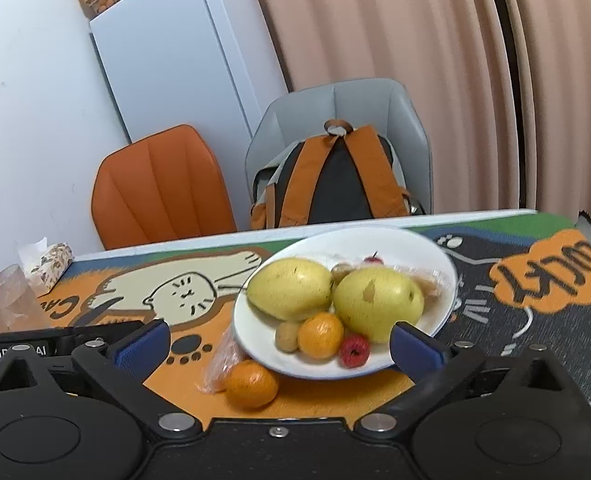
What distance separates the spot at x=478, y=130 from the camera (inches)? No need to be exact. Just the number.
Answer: 51
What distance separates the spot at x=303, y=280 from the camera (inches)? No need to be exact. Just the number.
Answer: 12
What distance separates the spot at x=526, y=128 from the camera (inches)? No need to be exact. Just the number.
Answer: 47
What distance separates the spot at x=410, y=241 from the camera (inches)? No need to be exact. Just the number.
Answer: 13
